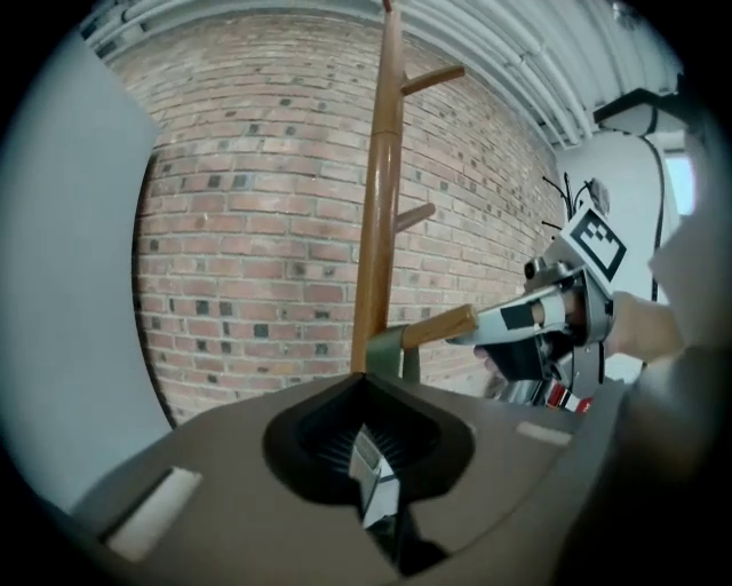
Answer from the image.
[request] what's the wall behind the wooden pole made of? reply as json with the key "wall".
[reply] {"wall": "brick"}
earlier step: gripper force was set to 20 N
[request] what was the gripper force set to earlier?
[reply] 20 N
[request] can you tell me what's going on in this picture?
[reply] a wide fisheye view shows a wooden stand with pegs in front of a brick wall, with a greenish strap hanging on one peg and a hand-held gripper with a square black and white marker off to the right.
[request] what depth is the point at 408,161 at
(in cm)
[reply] 48.7
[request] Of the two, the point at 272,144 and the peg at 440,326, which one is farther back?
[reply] point at 272,144
